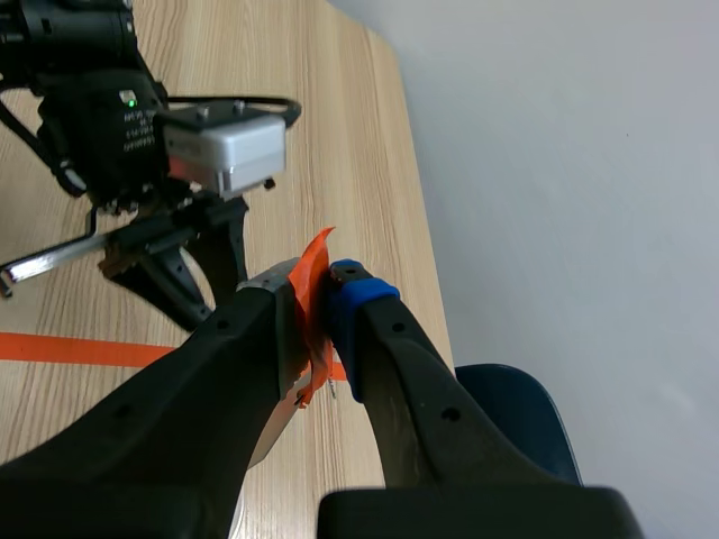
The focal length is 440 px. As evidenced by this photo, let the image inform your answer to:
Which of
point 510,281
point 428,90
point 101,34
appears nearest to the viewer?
point 101,34

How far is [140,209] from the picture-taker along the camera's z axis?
10.65 inches

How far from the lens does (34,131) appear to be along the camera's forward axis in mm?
385

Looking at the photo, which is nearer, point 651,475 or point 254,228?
point 254,228

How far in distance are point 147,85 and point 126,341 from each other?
0.21m

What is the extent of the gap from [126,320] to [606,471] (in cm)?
159.5

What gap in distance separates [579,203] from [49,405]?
934 millimetres

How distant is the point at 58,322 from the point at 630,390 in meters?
1.31

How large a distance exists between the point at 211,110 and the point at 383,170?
48.5 cm

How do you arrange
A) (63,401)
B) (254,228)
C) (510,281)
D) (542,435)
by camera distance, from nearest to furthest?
1. (63,401)
2. (254,228)
3. (542,435)
4. (510,281)

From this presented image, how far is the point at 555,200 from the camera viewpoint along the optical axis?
3.054 ft

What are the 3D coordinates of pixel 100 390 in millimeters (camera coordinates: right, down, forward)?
(-208, 97, 341)

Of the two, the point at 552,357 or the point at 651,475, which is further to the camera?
the point at 651,475

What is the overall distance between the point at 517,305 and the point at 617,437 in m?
0.58

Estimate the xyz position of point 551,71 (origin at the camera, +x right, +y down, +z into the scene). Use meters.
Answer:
(0.333, -0.352, 0.784)

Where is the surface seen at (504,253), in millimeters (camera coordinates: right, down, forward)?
(336, -33, 1065)

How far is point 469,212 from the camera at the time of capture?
1035 millimetres

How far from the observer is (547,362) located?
4.060ft

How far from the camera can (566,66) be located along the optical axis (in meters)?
0.77

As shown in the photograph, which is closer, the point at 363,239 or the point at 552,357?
the point at 363,239

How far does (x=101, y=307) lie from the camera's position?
0.36 m

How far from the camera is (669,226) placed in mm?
869

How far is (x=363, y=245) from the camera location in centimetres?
59.4
